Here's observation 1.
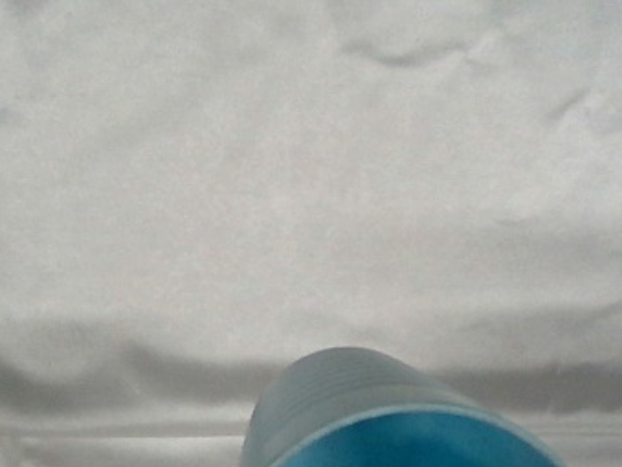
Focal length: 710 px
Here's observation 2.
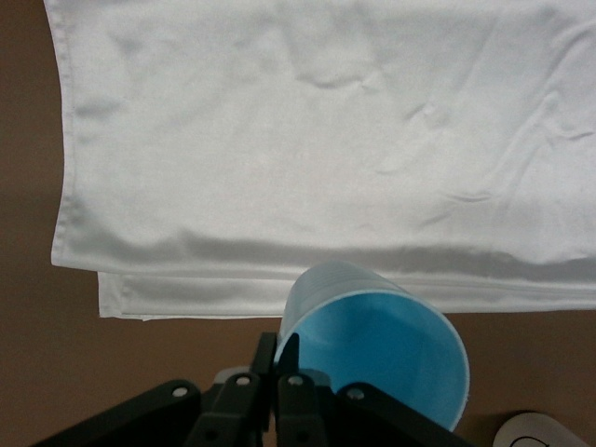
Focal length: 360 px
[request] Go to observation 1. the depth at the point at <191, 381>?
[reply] approximately 361 millimetres
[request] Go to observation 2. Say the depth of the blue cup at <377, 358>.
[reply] approximately 197 millimetres
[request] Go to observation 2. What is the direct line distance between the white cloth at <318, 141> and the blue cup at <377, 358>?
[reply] approximately 224 millimetres
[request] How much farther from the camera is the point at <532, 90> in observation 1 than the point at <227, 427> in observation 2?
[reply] 289 millimetres
